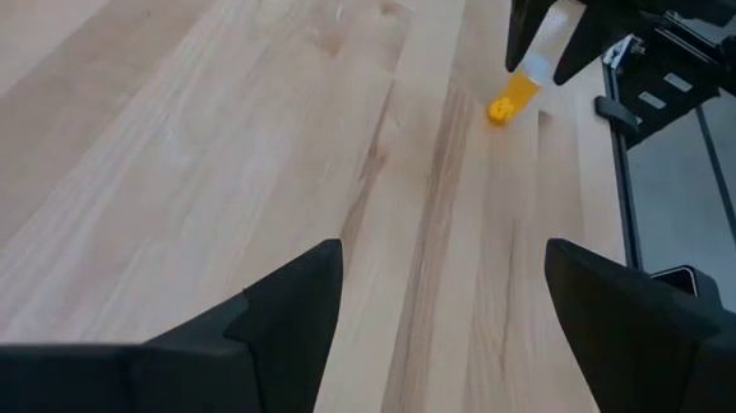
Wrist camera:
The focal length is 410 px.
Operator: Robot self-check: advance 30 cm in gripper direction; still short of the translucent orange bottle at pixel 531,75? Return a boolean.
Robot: false
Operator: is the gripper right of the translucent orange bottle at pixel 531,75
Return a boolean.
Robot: false
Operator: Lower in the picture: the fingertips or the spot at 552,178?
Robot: the fingertips
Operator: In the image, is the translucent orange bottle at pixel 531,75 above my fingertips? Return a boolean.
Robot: true
